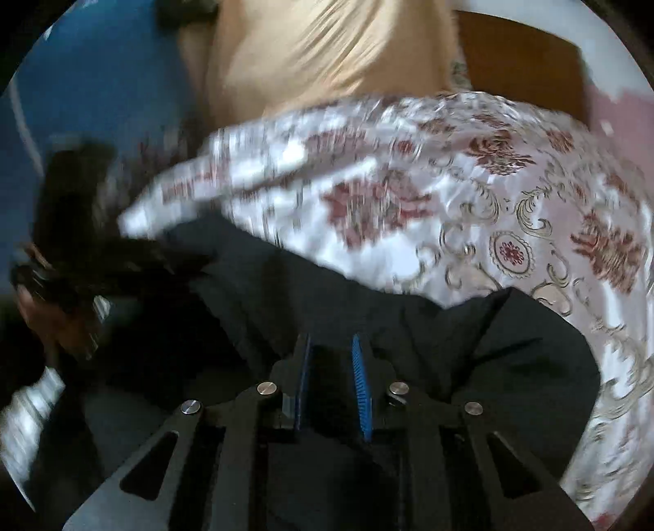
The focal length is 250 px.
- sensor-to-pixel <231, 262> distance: 7.2 inches
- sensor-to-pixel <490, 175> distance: 12.4 inches
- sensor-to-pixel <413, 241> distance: 10.4 inches
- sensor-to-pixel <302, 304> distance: 5.9 inches
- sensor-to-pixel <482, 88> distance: 30.3 inches
